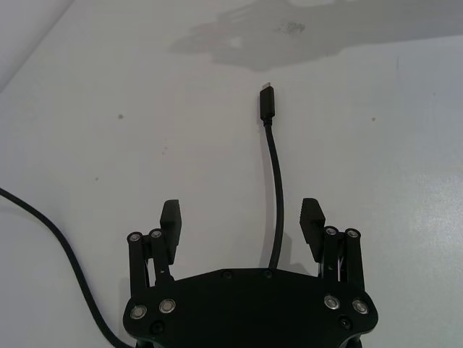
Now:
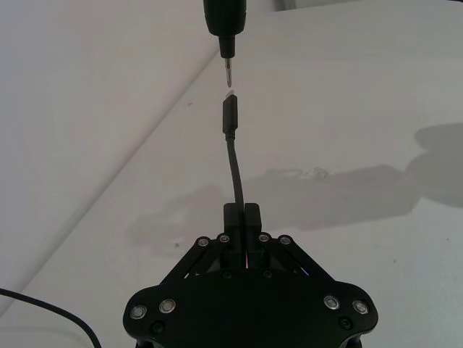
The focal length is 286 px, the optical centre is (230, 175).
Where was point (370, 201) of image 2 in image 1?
[350, 57]
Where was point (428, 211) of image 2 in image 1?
[415, 65]
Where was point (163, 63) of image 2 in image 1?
out of view
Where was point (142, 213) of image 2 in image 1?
[78, 83]
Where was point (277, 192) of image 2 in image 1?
[243, 51]
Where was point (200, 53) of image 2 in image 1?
out of view
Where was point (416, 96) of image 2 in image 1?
out of view
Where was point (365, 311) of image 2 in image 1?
on the gripper
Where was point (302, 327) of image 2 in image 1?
on the gripper
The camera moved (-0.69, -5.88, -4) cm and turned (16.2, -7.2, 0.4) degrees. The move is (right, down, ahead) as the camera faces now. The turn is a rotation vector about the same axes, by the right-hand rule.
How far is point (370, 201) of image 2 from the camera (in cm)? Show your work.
Match in image 1: (350, 57)
Lens distortion: small
Corrected for the turn = (350, 57) rotated by (-16.2, 7.2, -0.4) degrees = (384, 139)
Shift in y = 139 - 201 = -62 px
Pixels from centre = 139 - 175 = -36 px
Depth = (focal length * move down - pixels from centre * move ahead) / shift = (286 * (-5.88) - (-36) * (-4)) / (-62) = (-1681.68 - 144) / (-62) = -1825.68 / (-62) = 29.4 cm
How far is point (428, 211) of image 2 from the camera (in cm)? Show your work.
Match in image 1: (415, 65)
Lens distortion: small
Corrected for the turn = (415, 65) rotated by (-16.2, 7.2, -0.4) degrees = (455, 144)
Shift in y = 144 - 211 = -67 px
Pixels from centre = 144 - 175 = -31 px
Depth = (focal length * move down - pixels from centre * move ahead) / shift = (286 * (-5.88) - (-31) * (-4)) / (-67) = (-1681.68 - 124) / (-67) = -1805.68 / (-67) = 27.0 cm
